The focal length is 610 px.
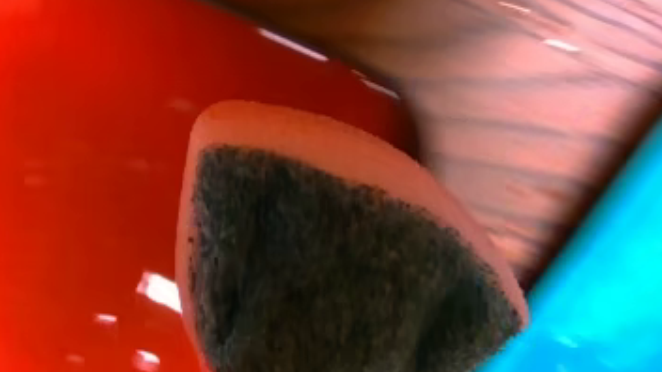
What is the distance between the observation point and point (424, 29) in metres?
0.178

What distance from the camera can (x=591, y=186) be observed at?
0.188 m

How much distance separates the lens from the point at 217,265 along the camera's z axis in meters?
0.079

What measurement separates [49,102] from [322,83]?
0.091m

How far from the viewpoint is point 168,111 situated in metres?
0.192

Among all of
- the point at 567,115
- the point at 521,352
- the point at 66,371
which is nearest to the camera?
the point at 567,115

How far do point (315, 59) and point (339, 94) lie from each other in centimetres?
1.3

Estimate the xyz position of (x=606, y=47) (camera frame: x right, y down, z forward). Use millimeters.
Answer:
(74, -37, 175)

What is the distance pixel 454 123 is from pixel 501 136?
0.014 meters

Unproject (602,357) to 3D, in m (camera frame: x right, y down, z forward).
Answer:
(0.086, 0.055, 0.203)

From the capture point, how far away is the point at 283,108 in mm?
187

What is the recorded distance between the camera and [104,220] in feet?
0.682

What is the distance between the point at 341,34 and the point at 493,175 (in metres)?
0.062

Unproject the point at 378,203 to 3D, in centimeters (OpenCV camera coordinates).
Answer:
(0.6, 0.2, 8.1)

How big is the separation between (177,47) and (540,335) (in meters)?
0.147

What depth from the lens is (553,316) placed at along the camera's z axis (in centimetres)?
19.9

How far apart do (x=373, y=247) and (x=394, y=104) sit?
0.362 feet

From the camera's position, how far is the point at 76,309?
22.3cm

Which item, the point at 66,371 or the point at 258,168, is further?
the point at 66,371

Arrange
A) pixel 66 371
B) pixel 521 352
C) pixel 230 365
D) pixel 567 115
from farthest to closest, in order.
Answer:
pixel 66 371, pixel 521 352, pixel 567 115, pixel 230 365

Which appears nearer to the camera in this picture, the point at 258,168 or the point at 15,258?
the point at 258,168

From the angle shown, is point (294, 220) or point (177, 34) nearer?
point (294, 220)

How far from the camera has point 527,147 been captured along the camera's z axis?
0.186m
